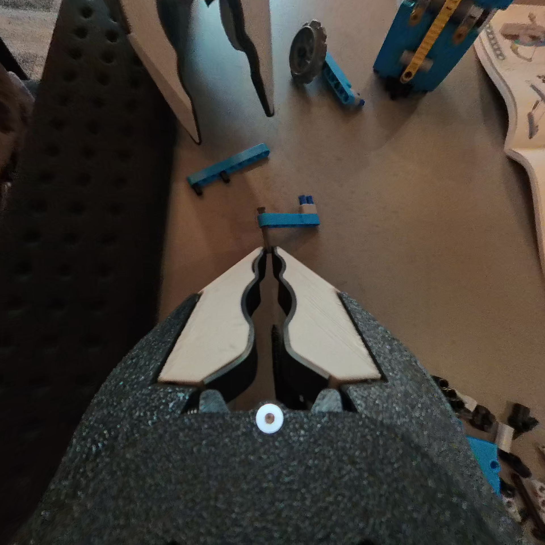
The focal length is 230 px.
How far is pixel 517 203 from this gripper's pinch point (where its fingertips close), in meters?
0.225

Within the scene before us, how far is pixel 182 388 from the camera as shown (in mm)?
61

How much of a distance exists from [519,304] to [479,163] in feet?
0.415

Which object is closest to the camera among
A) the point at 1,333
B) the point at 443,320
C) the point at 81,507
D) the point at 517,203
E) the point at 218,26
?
the point at 81,507

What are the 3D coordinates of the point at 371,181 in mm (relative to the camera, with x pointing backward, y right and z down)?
(-197, 85, -78)

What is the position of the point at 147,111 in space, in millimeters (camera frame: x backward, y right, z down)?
(-176, -96, -124)

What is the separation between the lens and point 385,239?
7.31 inches

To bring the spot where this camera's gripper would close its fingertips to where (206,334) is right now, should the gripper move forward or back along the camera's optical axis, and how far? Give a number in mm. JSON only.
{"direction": "back", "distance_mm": 75}

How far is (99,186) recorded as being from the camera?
0.523 feet

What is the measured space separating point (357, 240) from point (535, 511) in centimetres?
20.8

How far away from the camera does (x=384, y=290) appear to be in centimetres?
17.7

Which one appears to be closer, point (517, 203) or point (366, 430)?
point (366, 430)

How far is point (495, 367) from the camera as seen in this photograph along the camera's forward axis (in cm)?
16.8

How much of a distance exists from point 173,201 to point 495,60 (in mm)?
333

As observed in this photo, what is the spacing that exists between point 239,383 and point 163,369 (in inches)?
0.91

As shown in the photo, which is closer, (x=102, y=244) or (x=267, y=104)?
(x=102, y=244)

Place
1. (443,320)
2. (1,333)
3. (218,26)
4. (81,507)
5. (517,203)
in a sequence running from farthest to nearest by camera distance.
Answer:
(218,26)
(517,203)
(443,320)
(1,333)
(81,507)

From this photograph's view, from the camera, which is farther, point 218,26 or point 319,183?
point 218,26

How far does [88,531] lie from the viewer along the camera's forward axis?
0.037 m

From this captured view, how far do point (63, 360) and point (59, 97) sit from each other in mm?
189

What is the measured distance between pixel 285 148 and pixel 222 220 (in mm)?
86

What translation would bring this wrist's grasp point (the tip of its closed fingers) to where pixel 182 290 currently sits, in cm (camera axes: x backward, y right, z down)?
(-1.5, -6.5, 2.8)

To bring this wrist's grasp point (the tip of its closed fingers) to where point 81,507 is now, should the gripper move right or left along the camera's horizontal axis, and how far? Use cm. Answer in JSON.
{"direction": "left", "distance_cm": 3.2}

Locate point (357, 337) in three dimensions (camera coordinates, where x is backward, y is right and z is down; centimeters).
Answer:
(-7.6, 2.8, 2.1)

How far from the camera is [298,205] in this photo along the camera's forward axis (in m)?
0.188

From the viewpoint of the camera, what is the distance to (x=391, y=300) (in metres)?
0.175

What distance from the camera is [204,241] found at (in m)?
0.176
